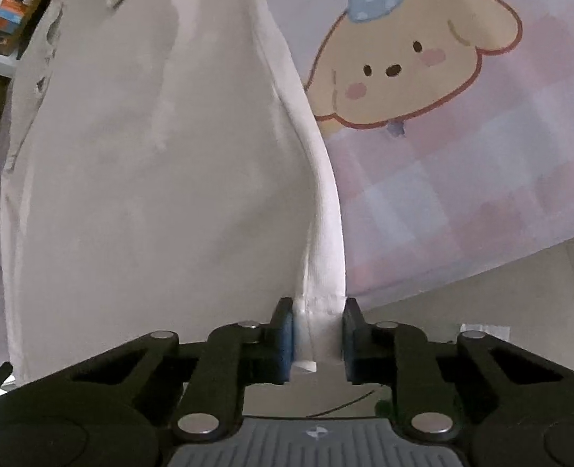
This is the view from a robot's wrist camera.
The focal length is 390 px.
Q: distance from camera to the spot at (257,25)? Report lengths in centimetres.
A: 20.0cm.
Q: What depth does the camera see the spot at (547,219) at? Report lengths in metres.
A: 0.117m.
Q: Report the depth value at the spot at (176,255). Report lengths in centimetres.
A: 20.9cm.
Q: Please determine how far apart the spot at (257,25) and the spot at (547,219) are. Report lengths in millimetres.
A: 176mm.
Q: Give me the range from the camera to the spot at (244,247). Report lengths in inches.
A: 7.1in.
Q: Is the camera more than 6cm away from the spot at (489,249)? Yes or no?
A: Yes.
